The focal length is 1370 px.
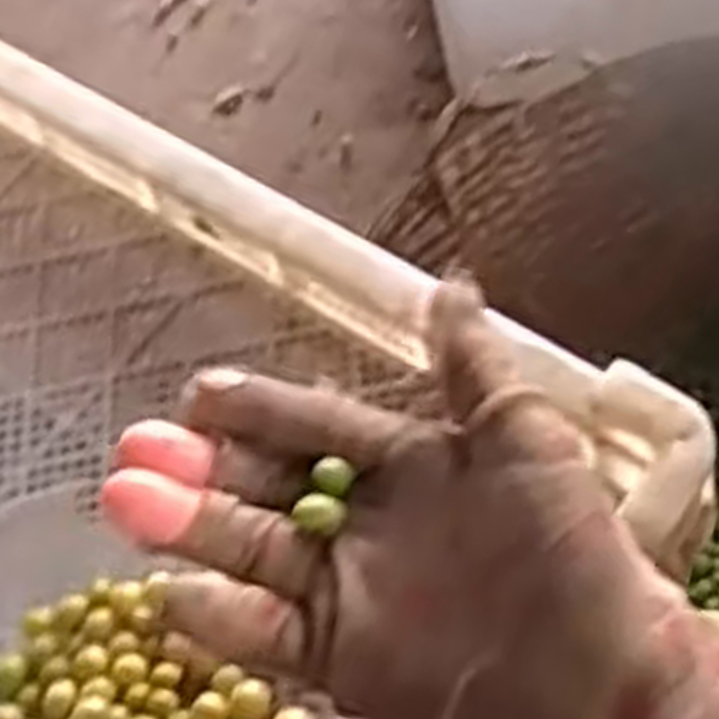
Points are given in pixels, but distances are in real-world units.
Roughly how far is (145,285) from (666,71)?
406mm

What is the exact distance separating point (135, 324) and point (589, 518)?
0.454 meters

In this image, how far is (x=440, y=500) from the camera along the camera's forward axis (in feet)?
1.258

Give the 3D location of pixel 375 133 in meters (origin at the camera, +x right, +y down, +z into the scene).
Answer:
(0.015, -0.214, 1.287)

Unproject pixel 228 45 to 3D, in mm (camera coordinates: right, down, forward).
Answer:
(-134, -326, 1421)

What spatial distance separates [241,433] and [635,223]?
64.2 cm

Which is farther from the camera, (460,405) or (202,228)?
(202,228)

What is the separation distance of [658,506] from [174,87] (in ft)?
3.124

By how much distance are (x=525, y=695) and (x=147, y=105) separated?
1105 mm

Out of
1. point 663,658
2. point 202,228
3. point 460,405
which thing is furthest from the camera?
point 202,228

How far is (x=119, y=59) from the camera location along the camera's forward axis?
56.64 inches

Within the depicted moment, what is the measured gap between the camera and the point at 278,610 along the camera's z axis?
38.6 cm

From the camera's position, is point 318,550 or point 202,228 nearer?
point 318,550

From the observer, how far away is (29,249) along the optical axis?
82.7 cm

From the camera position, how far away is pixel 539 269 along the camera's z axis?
39.21 inches

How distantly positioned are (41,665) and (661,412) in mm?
304

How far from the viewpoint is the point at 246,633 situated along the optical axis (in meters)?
0.381

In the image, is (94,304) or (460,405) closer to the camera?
(460,405)

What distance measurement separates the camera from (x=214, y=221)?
743 millimetres

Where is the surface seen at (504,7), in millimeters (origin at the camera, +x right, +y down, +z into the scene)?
(123, -301, 1148)

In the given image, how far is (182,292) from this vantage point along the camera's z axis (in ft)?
2.531

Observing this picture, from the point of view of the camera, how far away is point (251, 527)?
39.6 centimetres

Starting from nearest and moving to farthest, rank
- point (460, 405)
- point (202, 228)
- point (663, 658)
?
1. point (663, 658)
2. point (460, 405)
3. point (202, 228)
